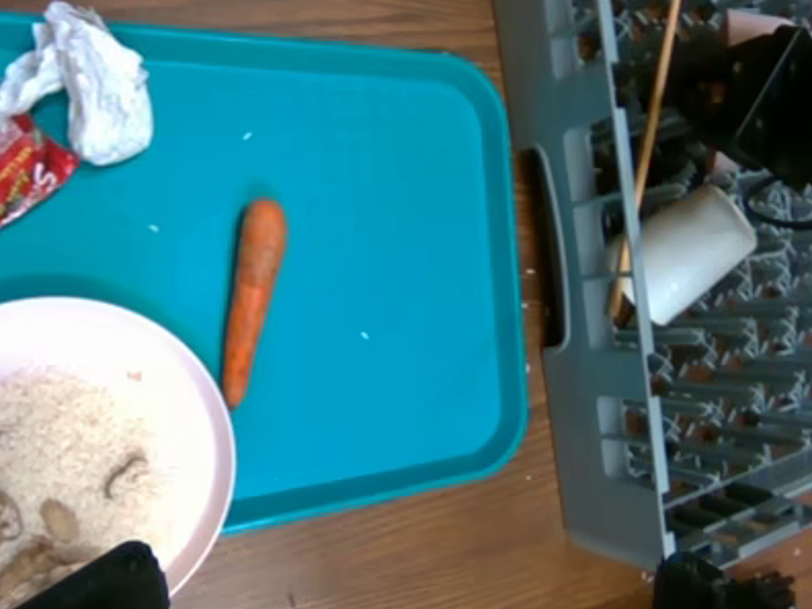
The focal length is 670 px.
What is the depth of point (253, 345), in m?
0.411
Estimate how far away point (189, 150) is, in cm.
40.6
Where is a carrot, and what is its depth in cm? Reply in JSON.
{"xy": [259, 251], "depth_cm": 40.1}
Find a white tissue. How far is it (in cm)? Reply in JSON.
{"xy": [76, 60], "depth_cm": 33.1}
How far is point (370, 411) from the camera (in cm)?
46.3
